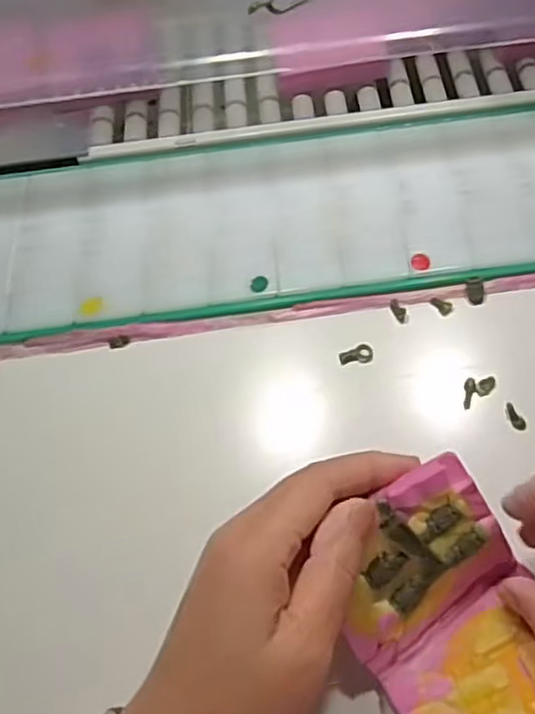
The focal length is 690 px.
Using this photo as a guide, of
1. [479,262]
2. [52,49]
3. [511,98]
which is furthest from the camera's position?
[52,49]

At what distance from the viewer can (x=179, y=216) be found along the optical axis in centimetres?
41.9

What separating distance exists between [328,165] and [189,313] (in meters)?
0.129

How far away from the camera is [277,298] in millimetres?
393

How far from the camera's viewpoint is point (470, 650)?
296mm

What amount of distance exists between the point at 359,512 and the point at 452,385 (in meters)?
0.109

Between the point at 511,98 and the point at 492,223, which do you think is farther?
the point at 511,98

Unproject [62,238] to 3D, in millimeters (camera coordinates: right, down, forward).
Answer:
(-123, -73, 424)

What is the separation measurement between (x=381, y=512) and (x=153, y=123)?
31.9 centimetres

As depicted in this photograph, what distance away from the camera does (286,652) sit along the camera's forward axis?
252 mm

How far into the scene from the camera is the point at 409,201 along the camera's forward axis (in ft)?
1.318

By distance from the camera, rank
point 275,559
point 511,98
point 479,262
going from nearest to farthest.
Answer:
point 275,559 < point 479,262 < point 511,98

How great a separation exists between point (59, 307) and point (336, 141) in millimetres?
198

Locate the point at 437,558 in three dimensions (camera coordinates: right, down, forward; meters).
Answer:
(0.070, 0.080, 0.291)

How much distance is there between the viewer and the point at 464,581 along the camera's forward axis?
30.8cm

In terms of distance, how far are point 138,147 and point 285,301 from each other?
16.0cm

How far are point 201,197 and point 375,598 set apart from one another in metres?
0.248

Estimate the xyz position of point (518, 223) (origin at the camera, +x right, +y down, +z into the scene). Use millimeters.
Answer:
(149, -80, 389)

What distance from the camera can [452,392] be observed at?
0.361 metres

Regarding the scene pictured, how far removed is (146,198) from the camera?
1.409 feet

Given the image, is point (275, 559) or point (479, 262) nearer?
point (275, 559)

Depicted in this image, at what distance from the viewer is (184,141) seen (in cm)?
45.6

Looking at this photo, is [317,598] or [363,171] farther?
[363,171]
